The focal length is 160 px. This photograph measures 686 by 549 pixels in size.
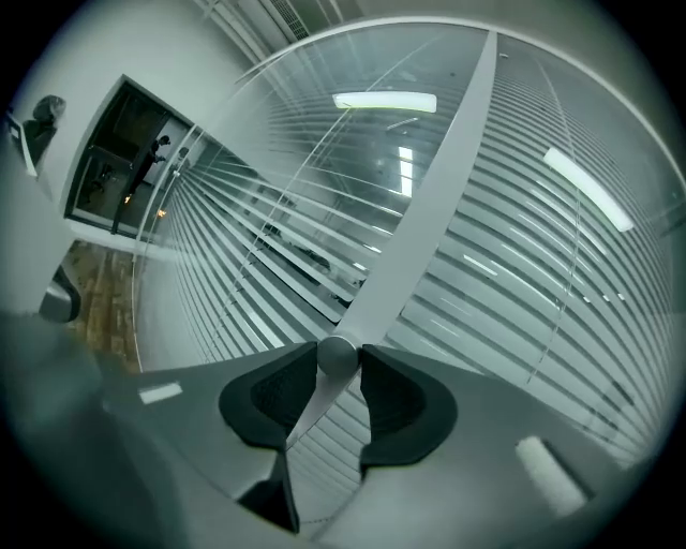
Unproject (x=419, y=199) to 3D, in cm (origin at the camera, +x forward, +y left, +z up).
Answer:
(10.9, -5.6, 5.3)

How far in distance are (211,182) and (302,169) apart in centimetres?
32.5

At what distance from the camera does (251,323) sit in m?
0.190

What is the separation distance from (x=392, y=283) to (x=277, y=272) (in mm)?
139

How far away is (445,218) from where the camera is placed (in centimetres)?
10.0

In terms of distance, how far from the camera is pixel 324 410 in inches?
4.40

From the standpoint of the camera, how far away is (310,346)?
9.4cm

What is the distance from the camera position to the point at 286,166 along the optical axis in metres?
0.216

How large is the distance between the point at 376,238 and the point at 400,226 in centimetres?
4.2

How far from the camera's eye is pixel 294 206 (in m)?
0.195

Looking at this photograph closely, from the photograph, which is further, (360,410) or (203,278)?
(203,278)

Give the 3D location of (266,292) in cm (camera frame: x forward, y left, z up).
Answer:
(19.1, 9.8, -2.7)

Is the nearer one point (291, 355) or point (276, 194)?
point (291, 355)

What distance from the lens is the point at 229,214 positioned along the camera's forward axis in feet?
0.829

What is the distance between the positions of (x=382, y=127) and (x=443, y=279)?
0.675ft

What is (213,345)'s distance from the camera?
0.209 meters

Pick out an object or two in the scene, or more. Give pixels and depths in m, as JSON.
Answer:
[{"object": "small round grey knob", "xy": [337, 353], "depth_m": 0.102}, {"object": "pale post", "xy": [428, 213], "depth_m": 0.105}]

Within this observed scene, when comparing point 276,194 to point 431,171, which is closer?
point 431,171
